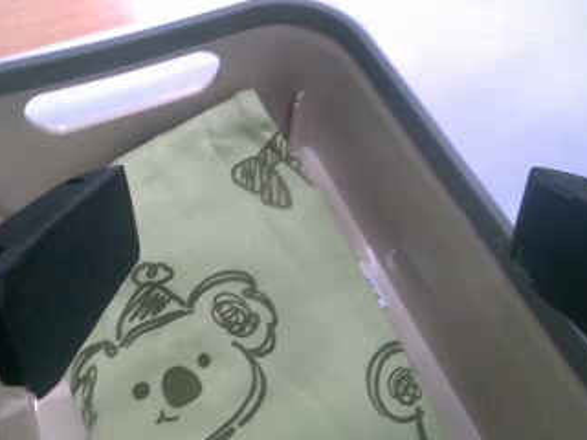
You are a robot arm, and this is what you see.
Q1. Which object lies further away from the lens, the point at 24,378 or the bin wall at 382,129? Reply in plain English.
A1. Depth comparison of the point at 24,378 and the bin wall at 382,129: the farther is the bin wall at 382,129.

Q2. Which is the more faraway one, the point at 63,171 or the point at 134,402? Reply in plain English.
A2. Comparing how far the point at 63,171 and the point at 134,402 are from the camera, the farther is the point at 63,171.

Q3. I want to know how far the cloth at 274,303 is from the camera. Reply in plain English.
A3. The distance from the camera to the cloth at 274,303 is 16.7 centimeters.

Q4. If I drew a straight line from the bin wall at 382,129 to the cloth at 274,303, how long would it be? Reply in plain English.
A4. The 3D distance between the bin wall at 382,129 and the cloth at 274,303 comes to 8.6 centimeters.

